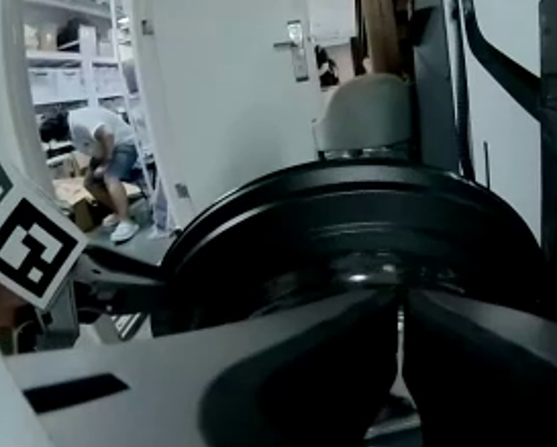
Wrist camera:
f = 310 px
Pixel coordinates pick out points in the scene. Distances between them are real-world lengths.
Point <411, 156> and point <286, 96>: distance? About 0.83m.
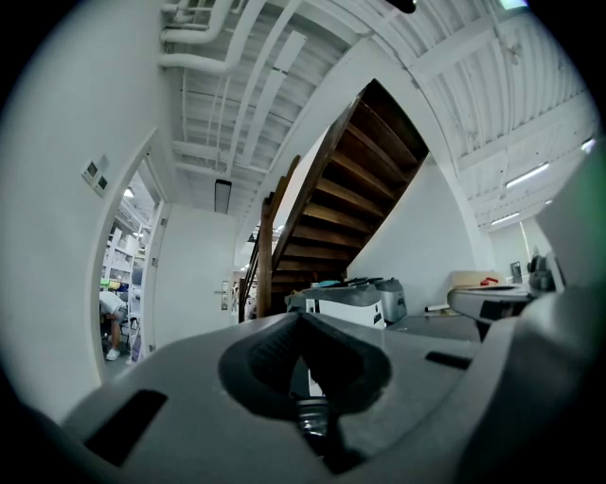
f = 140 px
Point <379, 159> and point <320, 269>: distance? About 1.61m.
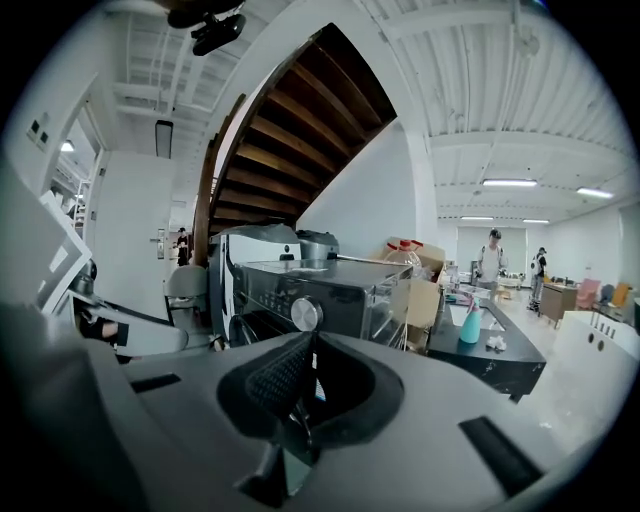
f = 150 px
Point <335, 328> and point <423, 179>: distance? About 2.15m.
